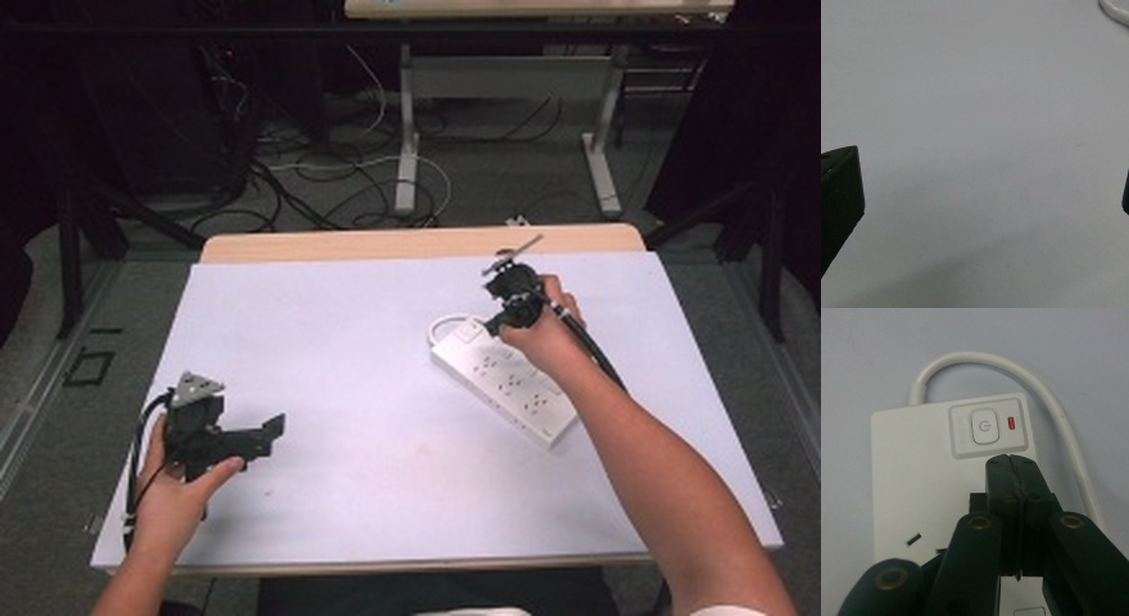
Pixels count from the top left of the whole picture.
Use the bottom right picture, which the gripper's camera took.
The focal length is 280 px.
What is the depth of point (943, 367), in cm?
17.7
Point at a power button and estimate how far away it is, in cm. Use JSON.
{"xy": [984, 427], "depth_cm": 14.1}
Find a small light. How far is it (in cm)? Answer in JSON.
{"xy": [1010, 424], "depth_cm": 14.1}
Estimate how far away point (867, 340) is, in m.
0.19
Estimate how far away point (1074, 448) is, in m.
0.15
